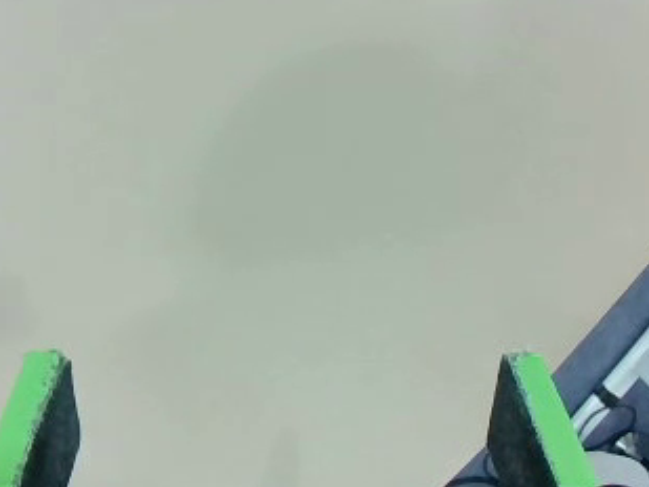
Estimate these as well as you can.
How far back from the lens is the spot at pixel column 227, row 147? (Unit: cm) Around 26.2 cm.
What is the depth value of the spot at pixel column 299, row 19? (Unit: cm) 25.0 cm or so.
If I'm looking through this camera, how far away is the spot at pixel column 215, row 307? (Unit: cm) 28.3 cm or so.
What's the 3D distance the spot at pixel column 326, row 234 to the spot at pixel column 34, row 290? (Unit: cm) About 11.1 cm, straight-line.
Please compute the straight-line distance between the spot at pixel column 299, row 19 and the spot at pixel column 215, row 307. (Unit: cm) Approximately 11.0 cm.
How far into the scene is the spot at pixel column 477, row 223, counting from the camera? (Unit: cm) Its depth is about 29.1 cm.
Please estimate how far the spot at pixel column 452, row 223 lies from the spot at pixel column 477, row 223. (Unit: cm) I'd say 1.0 cm.
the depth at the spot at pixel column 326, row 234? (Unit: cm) 28.1 cm from the camera.
